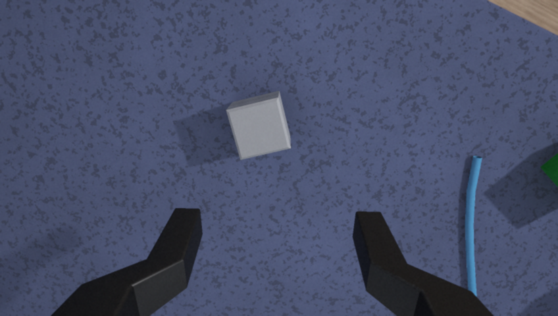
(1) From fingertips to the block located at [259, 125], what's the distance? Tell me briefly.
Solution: Measured from the fingertips, the block located at [259, 125] is 3.8 inches away.
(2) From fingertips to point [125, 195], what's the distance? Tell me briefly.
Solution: Measured from the fingertips, point [125, 195] is 6.8 inches away.
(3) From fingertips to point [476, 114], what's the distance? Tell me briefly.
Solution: Measured from the fingertips, point [476, 114] is 7.1 inches away.
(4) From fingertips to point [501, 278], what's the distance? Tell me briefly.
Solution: Measured from the fingertips, point [501, 278] is 9.2 inches away.
